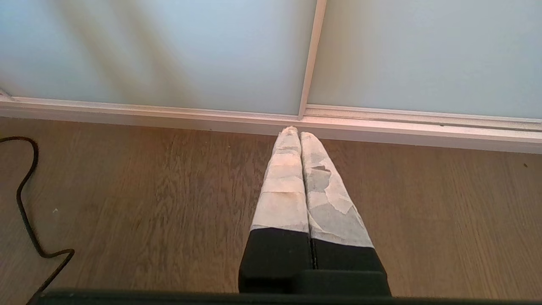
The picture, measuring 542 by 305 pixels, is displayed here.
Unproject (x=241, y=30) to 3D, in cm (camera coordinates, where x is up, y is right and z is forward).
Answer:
(22.7, -6.2, 50.9)

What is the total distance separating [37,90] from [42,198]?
0.949 ft

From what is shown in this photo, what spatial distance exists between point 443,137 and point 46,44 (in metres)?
0.995

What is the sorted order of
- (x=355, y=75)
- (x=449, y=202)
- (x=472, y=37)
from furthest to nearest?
(x=449, y=202) → (x=355, y=75) → (x=472, y=37)

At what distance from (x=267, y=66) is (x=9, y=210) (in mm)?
763

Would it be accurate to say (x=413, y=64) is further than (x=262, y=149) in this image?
No

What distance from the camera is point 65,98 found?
0.746 m

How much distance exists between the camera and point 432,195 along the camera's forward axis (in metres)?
0.747

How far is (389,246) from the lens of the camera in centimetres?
68.8

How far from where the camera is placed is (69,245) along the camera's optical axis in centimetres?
66.3

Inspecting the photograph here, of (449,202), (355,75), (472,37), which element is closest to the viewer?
(472,37)

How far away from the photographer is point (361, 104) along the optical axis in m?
0.671

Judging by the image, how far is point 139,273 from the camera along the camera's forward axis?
64.1 centimetres

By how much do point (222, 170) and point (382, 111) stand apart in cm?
45.3

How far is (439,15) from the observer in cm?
44.3

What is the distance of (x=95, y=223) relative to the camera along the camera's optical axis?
2.263ft

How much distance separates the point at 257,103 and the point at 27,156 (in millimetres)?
676

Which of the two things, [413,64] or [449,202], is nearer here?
[413,64]

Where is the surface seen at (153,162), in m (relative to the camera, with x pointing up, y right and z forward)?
(-0.030, -0.342, 0.767)

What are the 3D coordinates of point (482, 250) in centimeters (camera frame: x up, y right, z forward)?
(-25.6, 53.5, 69.3)

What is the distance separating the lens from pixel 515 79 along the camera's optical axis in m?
0.560

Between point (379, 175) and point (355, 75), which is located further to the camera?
point (379, 175)

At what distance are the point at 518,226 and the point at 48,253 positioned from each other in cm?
121.0
